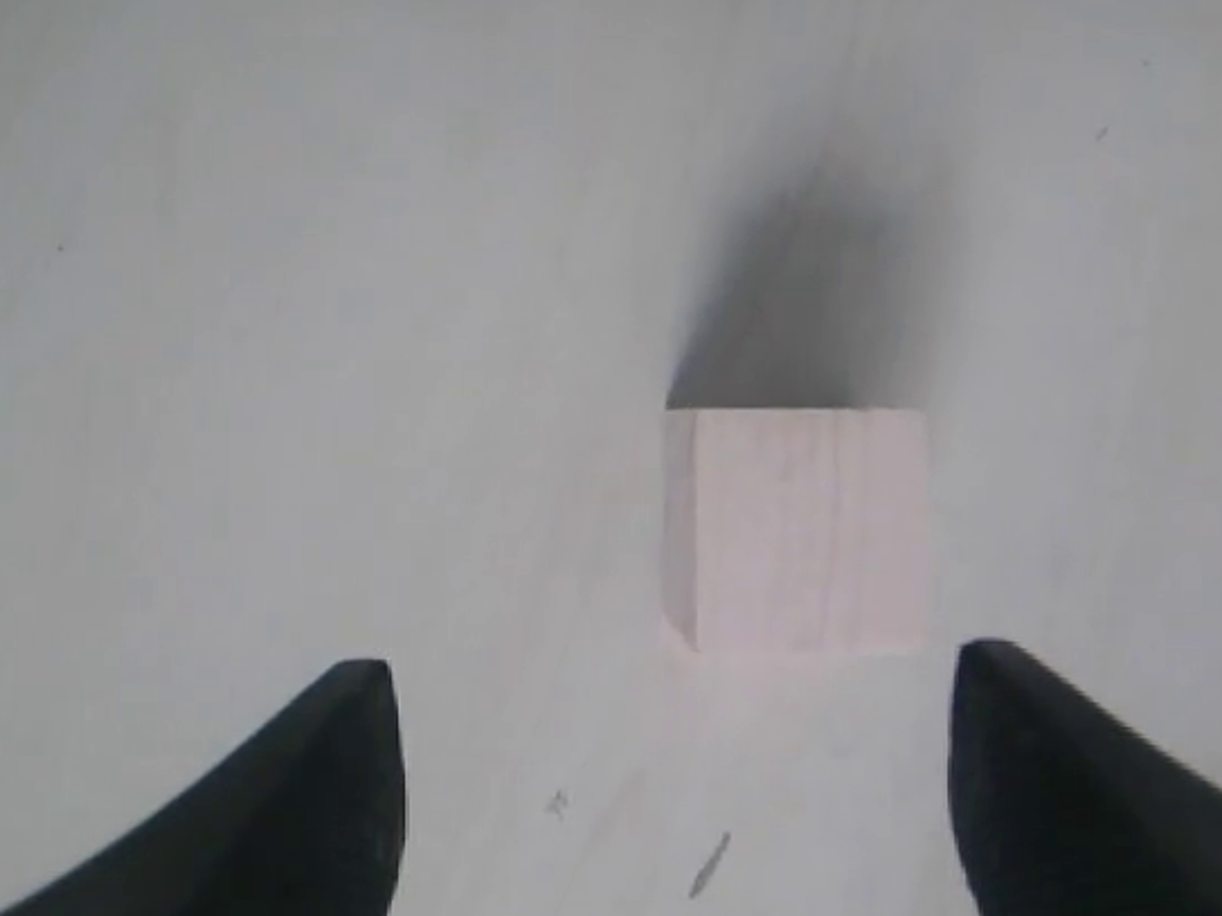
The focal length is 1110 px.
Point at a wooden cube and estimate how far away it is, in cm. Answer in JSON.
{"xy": [793, 523], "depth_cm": 17.9}
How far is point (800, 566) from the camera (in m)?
0.179
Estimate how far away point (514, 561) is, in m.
0.212
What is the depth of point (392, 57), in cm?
21.0
